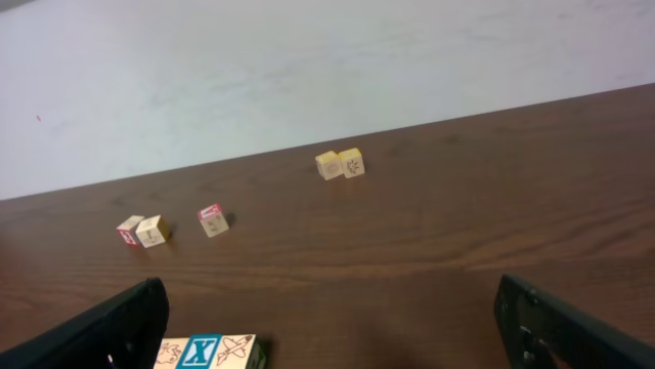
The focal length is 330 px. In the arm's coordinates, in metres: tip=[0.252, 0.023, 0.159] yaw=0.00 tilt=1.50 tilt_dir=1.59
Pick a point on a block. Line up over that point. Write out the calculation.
Block: pixel (329, 163)
Spot straight below the gripper: below the picture
Gap right in the picture ≈ -0.030 m
Gap up in the picture ≈ 0.373 m
Picture right, in the arm's axes = (cos(yaw), sin(yaw)) = (cos(0.00), sin(0.00)) = (1.000, 0.000)
Picture up, in the arm's axes = (-sin(yaw), cos(yaw)) = (0.000, 1.000)
Move = gap right × picture right + gap up × picture up = -0.030 × (1.000, 0.000) + 0.373 × (0.000, 1.000) = (-0.030, 0.373) m
Target = tip + move = (0.252, 0.023) + (-0.030, 0.373) = (0.222, 0.396) m
Distance to move = √((-0.030)² + 0.373²) = 0.374 m
Lined up before moving (within 0.02 m)? 0.374 ≥ 0.02, so no
